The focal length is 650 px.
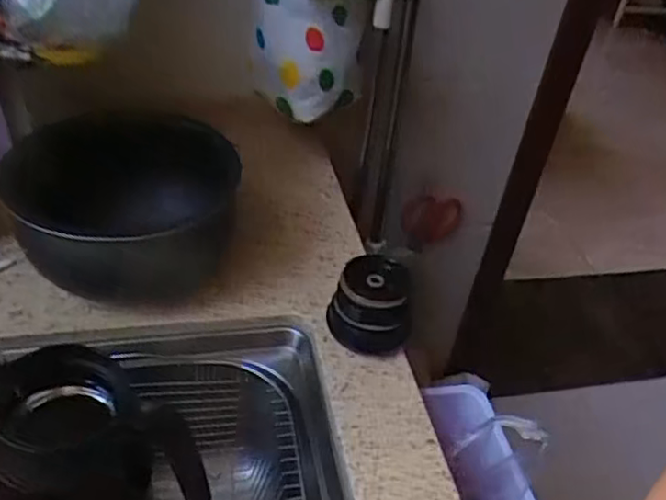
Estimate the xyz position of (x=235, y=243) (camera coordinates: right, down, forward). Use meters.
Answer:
(-0.113, -0.008, 0.747)

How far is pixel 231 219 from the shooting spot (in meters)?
0.737

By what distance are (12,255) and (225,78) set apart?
391 mm

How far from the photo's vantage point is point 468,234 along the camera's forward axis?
1.243 meters

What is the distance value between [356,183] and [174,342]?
46.8cm

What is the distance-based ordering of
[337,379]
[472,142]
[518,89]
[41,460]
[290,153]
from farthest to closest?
1. [472,142]
2. [518,89]
3. [290,153]
4. [337,379]
5. [41,460]

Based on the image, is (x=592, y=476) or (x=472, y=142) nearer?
(x=472, y=142)

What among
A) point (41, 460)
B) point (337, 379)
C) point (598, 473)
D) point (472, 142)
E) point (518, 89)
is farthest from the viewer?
point (598, 473)

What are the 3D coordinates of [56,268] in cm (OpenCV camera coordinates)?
(-26.9, 1.8, 62.7)

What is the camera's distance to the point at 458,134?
1.125 metres

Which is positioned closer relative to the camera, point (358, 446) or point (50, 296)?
point (358, 446)

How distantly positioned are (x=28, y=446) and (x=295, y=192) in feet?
1.373

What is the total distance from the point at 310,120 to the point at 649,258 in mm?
1416

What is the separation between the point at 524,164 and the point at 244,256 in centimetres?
53.7

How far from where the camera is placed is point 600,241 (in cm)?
180.6

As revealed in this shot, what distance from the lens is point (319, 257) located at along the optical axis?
0.743 m

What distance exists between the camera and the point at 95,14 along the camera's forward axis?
1.910ft

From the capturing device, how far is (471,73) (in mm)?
890

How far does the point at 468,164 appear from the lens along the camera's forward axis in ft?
4.189

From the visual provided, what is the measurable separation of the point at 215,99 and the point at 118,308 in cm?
39.2

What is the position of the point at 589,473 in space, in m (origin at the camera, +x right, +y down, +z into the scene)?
(0.617, 0.538, 1.554)

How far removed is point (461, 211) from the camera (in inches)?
45.81

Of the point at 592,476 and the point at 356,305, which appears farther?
the point at 592,476
